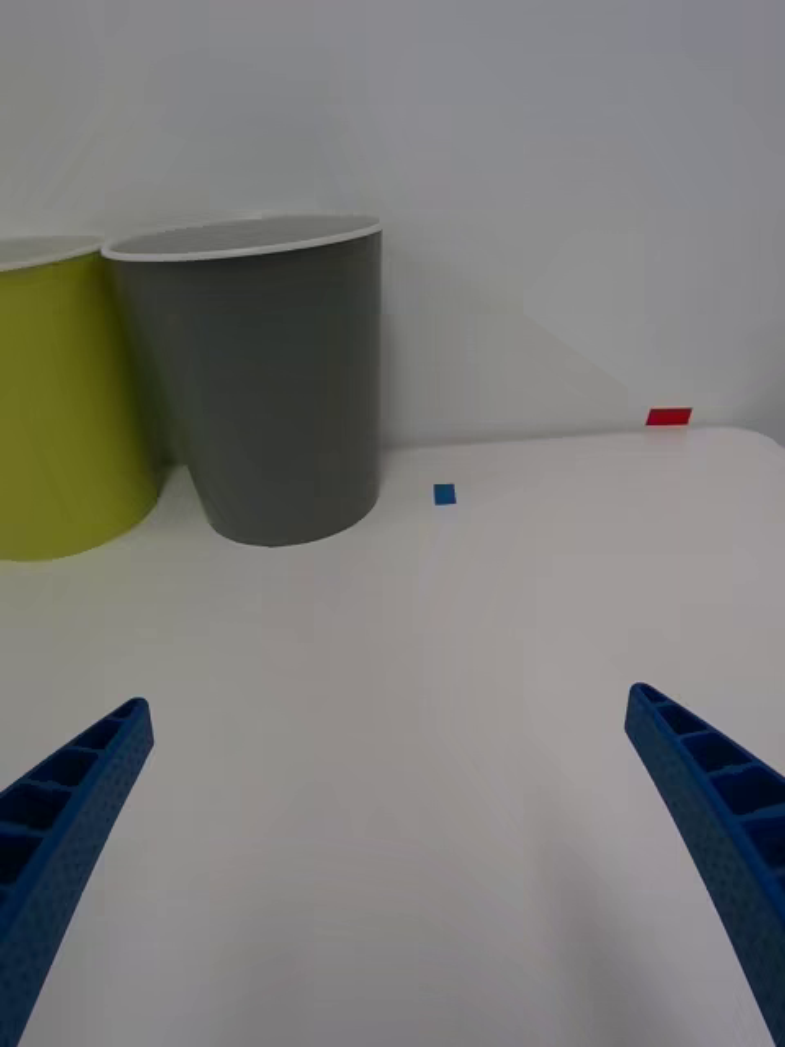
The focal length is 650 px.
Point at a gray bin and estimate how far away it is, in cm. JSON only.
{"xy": [272, 395], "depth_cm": 45.1}
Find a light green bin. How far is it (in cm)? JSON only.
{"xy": [59, 408], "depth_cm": 48.0}
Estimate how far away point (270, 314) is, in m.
0.416
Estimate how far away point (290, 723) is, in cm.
37.0
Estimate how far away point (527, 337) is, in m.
0.619
